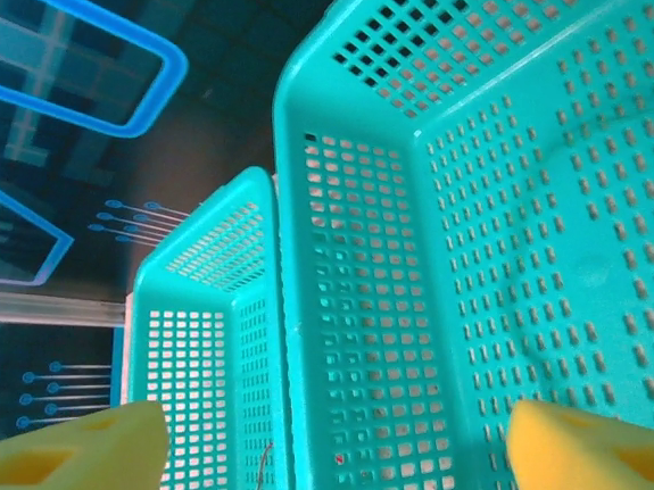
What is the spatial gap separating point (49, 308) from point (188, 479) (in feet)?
1.796

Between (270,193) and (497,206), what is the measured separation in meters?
0.145

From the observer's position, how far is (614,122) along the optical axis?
23.2 centimetres

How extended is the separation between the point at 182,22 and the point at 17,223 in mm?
392

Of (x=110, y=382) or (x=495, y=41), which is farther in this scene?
(x=110, y=382)

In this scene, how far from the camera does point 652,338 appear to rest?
0.666ft

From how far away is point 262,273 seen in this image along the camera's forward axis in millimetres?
448

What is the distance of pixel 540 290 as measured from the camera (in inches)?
9.75

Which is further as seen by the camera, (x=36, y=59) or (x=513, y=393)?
(x=36, y=59)

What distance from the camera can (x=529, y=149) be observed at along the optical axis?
0.266 m

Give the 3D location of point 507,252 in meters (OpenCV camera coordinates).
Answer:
(0.109, 0.005, 0.266)

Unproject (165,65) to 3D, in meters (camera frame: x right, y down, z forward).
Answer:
(-0.125, -0.139, 0.347)

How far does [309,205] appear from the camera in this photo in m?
0.281

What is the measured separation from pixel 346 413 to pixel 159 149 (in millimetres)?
326

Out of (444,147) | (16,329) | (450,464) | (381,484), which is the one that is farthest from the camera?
(16,329)

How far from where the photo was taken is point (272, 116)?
41.2 cm

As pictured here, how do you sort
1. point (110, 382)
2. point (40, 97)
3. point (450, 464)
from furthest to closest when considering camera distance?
point (110, 382) → point (40, 97) → point (450, 464)

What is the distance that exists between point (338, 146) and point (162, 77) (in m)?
0.162

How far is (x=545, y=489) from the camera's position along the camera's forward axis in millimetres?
79

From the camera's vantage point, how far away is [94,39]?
1.053 feet

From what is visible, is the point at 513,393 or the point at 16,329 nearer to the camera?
the point at 513,393

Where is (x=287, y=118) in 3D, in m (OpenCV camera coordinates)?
(-0.026, -0.084, 0.299)

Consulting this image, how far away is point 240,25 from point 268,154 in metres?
0.158
